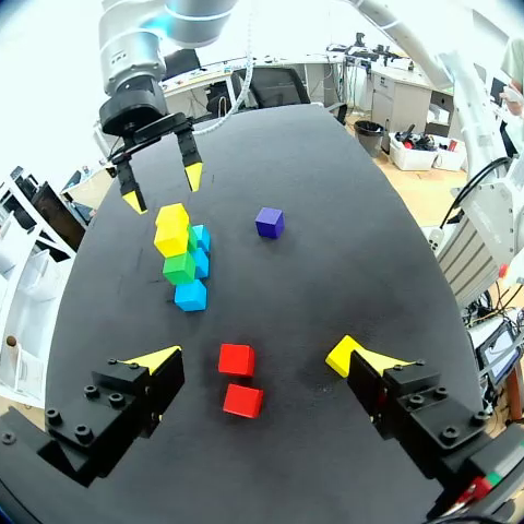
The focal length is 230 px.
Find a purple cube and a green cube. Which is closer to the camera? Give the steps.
Purple cube: pixel (270, 218), depth ≈ 31.3 cm
Green cube: pixel (180, 268), depth ≈ 25.2 cm
Compare the depths: 25.2 < 31.3
Answer: green cube
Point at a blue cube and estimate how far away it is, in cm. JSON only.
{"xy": [190, 295], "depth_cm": 26.6}
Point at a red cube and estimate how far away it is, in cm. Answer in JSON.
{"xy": [243, 401], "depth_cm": 19.3}
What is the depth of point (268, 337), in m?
0.255
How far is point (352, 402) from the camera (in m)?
0.200
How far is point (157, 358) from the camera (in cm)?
8.4
